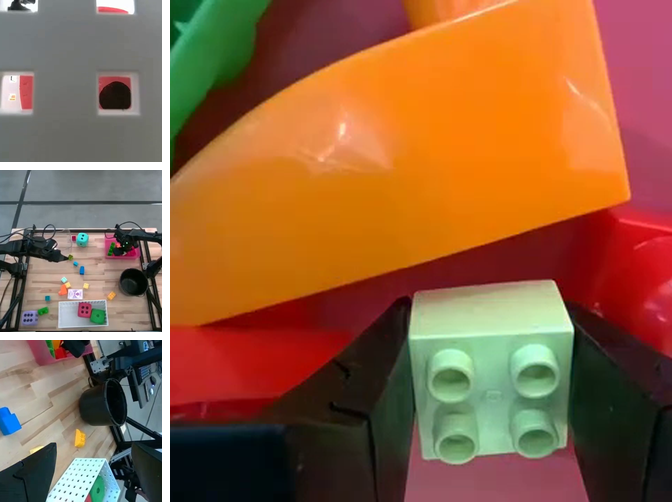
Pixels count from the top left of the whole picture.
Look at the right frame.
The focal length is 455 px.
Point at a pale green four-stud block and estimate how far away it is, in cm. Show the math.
Pixel: (491, 370)
Edge pixels: (487, 285), (499, 454)
Apparent span = sqrt((499 - 487)^2 + (454 - 285)^2) = 169 px
Physical span ≈ 3.5 cm
Depth = focal length * physical span / apparent span = 455 * 3.5 / 169 = 9.4 cm
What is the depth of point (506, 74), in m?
0.073
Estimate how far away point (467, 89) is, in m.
0.074
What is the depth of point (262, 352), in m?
0.093
